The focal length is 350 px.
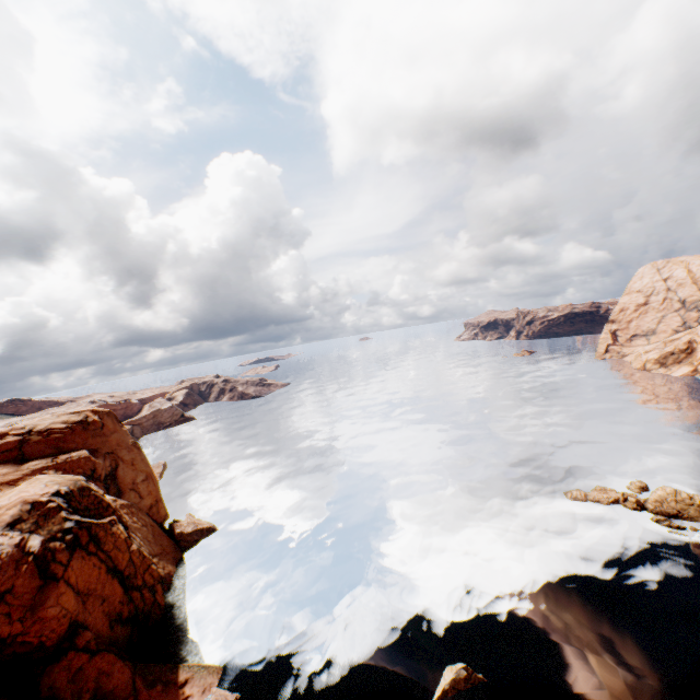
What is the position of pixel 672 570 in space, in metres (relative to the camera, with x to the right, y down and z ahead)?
(27.81, 19.03, 30.22)

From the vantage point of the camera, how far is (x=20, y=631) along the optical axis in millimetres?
22422

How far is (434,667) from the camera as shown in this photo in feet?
83.6

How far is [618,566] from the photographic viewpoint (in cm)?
3161

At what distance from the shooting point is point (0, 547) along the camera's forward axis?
24562 millimetres

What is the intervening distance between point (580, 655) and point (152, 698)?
30.3 metres

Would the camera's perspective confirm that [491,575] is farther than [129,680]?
Yes

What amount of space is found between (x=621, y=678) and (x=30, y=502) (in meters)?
45.0

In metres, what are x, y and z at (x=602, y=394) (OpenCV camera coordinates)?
(56.18, 9.87, 78.00)

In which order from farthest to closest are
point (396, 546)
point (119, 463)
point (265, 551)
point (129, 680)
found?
1. point (119, 463)
2. point (265, 551)
3. point (396, 546)
4. point (129, 680)

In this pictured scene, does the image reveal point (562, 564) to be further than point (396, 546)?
No

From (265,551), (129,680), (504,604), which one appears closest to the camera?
(129,680)

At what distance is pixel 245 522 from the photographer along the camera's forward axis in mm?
49875

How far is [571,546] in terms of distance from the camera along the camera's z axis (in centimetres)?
3484

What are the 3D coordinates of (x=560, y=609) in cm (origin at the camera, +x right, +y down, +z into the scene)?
(1702, 2100, 2830)

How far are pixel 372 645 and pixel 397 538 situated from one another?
13296 mm

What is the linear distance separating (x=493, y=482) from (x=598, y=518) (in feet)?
42.4

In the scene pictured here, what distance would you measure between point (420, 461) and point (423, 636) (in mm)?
32717

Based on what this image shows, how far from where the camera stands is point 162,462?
77.4 meters

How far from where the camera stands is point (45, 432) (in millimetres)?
43750

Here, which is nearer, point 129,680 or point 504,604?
point 129,680

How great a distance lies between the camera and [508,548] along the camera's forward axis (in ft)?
118

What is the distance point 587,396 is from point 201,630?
82.6 meters
